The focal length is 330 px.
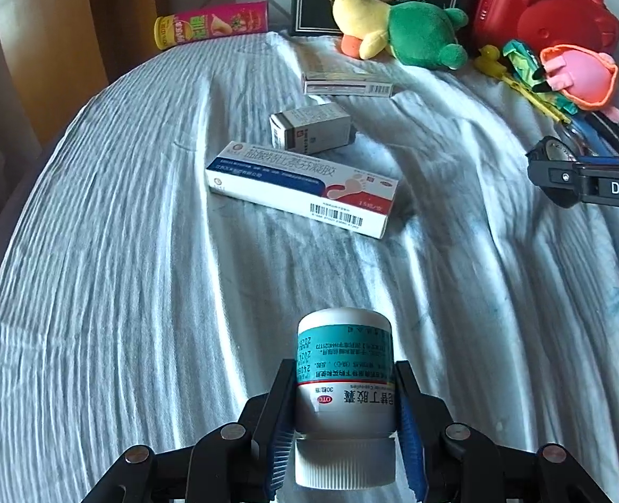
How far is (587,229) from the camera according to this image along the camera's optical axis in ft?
0.729

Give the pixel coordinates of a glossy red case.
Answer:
(544, 9)

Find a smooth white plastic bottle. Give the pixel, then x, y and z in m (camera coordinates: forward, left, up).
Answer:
(345, 384), at (0.092, -0.010, -0.040)

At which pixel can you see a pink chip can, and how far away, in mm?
[212,25], 451 mm

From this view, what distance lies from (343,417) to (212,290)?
0.121 meters

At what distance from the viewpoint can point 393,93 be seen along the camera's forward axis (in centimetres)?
33.6

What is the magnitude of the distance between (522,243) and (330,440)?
206 millimetres

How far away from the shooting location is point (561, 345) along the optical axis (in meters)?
0.159

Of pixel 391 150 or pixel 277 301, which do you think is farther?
pixel 391 150

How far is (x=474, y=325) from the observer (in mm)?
170

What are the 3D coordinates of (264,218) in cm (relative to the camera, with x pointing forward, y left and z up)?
(21.7, 3.0, 2.2)

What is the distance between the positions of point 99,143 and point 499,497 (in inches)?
15.99

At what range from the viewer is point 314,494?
12.0 centimetres

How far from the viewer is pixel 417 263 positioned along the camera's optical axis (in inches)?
7.45

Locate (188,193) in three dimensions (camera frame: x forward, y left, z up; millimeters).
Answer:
(235, 92, 45)

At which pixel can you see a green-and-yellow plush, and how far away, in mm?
(401,33), 351 mm

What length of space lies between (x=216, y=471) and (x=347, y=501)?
0.096 m

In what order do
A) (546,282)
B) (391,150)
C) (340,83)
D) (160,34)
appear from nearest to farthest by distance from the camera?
(546,282)
(391,150)
(340,83)
(160,34)

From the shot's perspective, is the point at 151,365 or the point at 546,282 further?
the point at 546,282

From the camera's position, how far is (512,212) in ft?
0.707

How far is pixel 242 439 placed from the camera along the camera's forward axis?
0.071 m

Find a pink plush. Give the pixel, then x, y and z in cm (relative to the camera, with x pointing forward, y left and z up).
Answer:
(584, 78), at (28.0, -35.9, 25.3)
